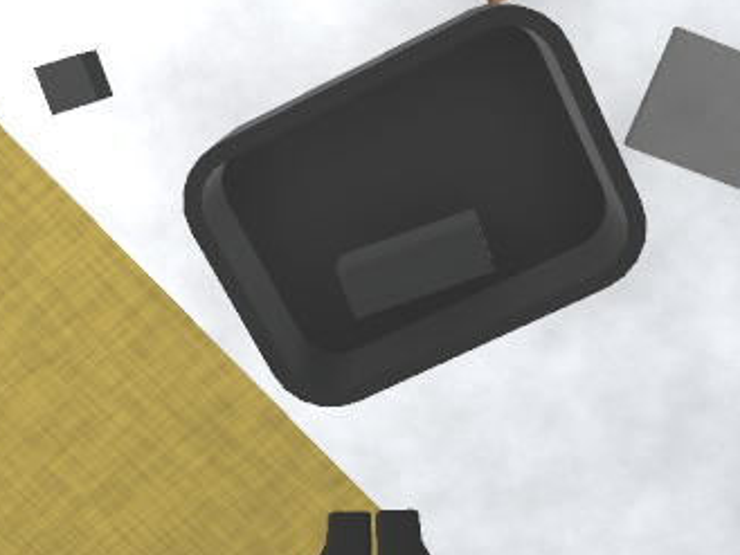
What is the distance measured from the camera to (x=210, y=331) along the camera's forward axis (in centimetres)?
44.6

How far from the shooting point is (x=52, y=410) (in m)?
0.462

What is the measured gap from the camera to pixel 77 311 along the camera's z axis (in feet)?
1.463

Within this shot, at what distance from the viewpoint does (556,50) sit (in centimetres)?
35.5

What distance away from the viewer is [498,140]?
0.409 meters

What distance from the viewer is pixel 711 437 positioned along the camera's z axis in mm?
453

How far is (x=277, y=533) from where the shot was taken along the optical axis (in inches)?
18.85
